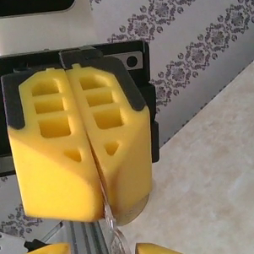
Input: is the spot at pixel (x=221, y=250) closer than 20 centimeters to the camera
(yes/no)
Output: No.
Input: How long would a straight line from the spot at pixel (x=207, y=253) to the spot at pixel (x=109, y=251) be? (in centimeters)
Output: ~20.5 centimeters.
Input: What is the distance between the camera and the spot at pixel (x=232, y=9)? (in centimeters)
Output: ~76.0 centimeters.
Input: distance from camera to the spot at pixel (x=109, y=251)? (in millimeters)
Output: ~581 millimeters.
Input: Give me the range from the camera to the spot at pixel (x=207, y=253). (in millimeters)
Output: ~439 millimeters.
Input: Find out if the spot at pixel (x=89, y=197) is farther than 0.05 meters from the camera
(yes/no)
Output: Yes.
